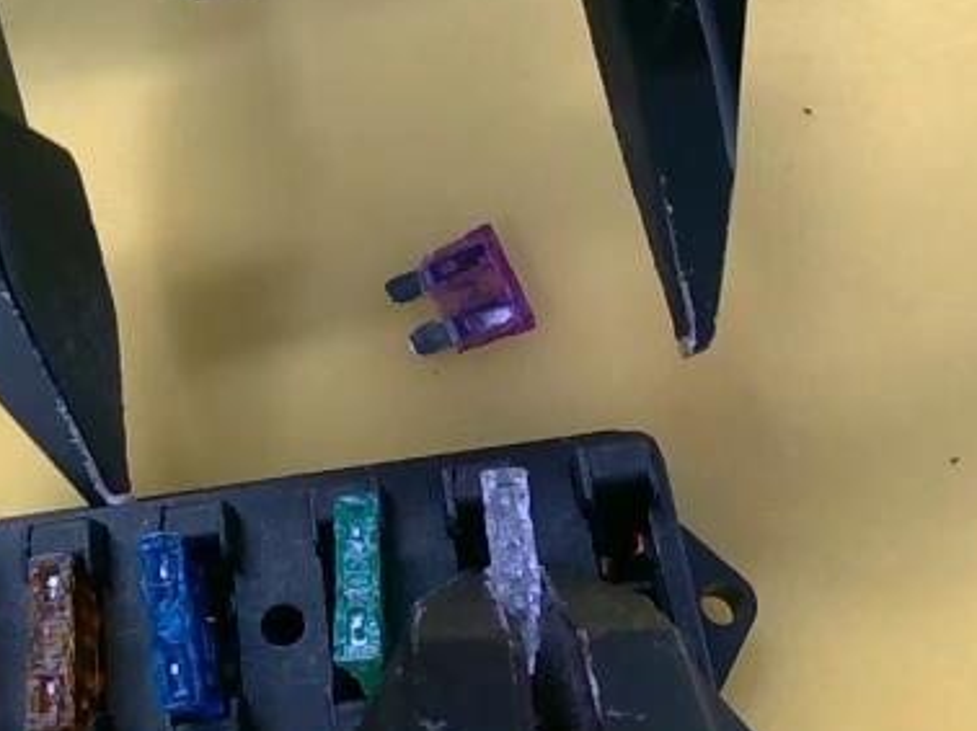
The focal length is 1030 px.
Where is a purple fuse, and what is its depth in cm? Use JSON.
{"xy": [469, 280], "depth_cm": 15.2}
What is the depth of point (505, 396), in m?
0.15
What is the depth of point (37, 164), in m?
0.13
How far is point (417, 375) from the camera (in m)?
0.15
